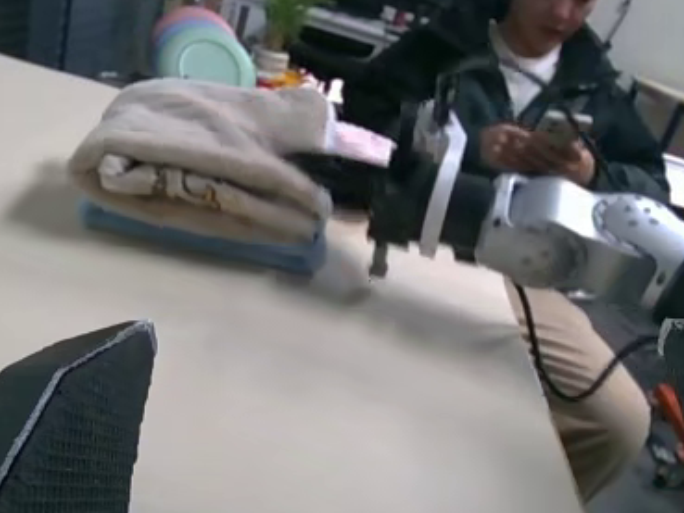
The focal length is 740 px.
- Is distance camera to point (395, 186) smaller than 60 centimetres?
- yes
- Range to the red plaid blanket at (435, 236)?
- I can't spot any red plaid blanket.
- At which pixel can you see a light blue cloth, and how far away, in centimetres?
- (208, 245), 46.7 centimetres
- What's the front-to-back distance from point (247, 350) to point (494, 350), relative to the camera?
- 7.5 centimetres
